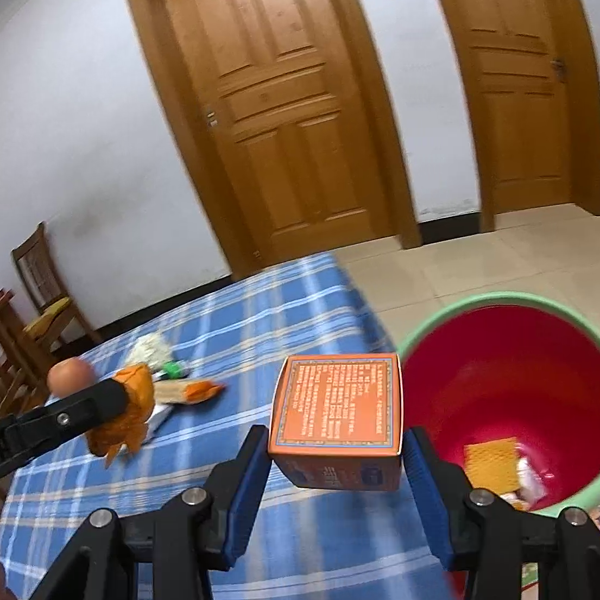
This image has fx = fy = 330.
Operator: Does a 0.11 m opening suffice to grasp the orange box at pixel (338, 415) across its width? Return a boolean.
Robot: True
